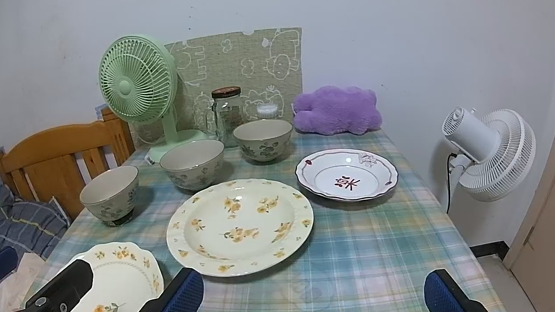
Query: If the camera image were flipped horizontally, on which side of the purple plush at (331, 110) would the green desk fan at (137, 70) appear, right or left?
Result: Right.
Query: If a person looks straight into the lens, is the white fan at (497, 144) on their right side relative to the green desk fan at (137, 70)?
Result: No.
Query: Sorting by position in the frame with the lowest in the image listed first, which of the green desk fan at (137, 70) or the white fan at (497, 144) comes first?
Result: The white fan.
